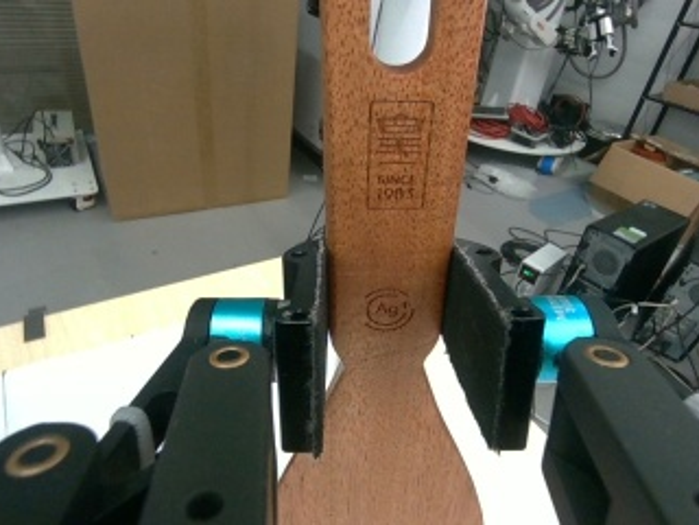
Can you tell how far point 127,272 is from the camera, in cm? 162.4 cm from the camera.
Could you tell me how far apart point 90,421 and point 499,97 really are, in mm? ~3090 mm
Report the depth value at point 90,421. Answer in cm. 43.5 cm or so.
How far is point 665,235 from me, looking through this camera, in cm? Estimated at 154.3 cm.
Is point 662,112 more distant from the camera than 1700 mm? yes
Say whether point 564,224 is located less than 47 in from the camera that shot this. no
